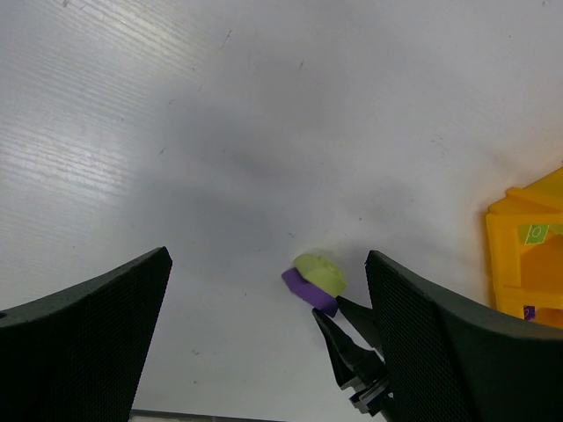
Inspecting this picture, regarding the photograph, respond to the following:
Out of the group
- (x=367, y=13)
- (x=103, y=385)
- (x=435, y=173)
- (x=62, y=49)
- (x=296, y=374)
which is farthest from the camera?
(x=296, y=374)

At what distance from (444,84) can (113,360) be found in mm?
358

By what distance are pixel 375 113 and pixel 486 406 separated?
294 millimetres

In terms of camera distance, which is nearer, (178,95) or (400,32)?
(178,95)

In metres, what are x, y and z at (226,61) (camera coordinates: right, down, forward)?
(-0.043, -0.120, 0.271)

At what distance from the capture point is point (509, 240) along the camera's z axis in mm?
385

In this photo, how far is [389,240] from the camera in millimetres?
383

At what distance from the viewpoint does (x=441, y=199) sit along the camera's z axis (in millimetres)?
385

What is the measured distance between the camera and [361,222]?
0.36 metres

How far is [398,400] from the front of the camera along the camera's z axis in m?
0.11

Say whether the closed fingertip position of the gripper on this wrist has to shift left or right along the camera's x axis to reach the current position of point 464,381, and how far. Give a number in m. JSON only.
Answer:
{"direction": "right", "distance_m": 0.045}

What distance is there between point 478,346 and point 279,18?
0.904ft

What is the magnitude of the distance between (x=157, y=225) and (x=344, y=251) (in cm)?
19.1

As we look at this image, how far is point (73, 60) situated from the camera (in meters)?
0.24

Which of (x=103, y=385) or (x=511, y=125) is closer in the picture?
(x=103, y=385)

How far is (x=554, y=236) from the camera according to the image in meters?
0.46

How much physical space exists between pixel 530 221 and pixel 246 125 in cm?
31.2

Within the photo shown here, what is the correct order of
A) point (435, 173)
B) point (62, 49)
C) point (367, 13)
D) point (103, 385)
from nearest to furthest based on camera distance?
point (103, 385)
point (62, 49)
point (367, 13)
point (435, 173)

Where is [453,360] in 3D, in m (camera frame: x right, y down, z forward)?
(0.039, 0.033, 0.077)

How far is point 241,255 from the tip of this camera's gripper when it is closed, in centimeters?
19.1

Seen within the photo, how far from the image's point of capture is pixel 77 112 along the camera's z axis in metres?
0.25

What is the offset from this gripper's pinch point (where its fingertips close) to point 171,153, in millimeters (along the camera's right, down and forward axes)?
(-83, -67, 134)

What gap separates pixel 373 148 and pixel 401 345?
258 millimetres

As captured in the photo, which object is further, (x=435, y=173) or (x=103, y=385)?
(x=435, y=173)

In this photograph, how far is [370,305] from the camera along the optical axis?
1.342 ft

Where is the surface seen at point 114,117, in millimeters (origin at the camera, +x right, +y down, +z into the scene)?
(-127, -74, 262)

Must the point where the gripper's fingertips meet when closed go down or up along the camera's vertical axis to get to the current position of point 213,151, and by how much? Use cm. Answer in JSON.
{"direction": "up", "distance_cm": 7.0}
